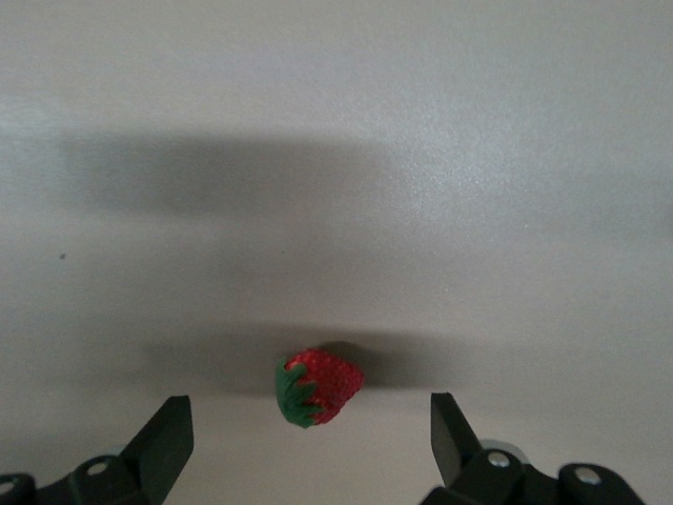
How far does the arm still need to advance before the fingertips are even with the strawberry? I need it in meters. 0.008
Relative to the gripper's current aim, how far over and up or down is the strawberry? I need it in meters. right: 0.002 and up: 0.004
